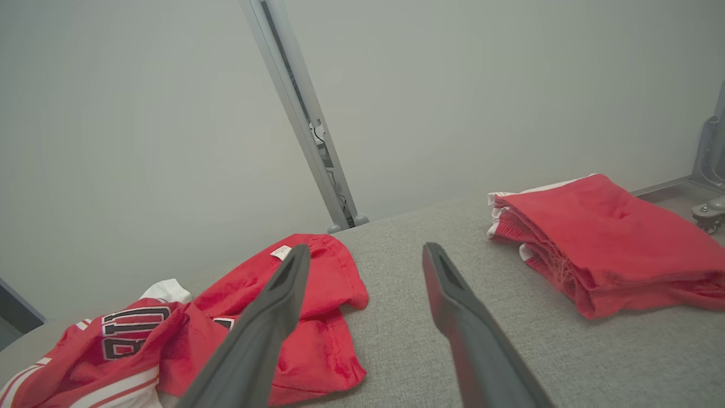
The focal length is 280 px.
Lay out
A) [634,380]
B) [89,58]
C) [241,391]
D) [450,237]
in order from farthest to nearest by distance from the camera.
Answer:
[89,58], [450,237], [634,380], [241,391]

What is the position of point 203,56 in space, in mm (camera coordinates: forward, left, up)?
(550, 315, 294)

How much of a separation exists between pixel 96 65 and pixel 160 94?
0.427 ft

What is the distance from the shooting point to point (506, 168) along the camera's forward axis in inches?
27.21

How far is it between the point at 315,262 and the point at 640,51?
2.694ft

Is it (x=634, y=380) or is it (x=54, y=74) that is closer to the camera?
(x=634, y=380)

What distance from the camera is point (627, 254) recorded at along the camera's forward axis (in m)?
0.191

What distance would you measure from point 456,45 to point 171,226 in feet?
2.578

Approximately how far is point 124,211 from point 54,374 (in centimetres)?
57.1

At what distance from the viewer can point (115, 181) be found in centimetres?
63.8

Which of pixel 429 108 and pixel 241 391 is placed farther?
pixel 429 108

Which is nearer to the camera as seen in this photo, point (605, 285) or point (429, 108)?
point (605, 285)

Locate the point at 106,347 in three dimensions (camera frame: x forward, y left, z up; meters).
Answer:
(0.239, 0.227, -0.128)

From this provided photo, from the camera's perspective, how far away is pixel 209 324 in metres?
0.250

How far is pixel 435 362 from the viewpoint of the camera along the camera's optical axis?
7.93 inches

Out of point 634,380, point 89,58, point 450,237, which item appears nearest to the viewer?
point 634,380

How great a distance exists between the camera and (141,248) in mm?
718

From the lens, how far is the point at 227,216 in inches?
27.42

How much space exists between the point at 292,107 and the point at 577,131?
67.0cm

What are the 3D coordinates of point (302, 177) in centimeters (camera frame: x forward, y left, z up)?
(67.2, 14.0, 6.2)

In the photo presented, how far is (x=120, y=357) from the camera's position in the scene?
23.8cm

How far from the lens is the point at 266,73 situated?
575 millimetres

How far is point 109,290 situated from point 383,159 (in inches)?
33.40
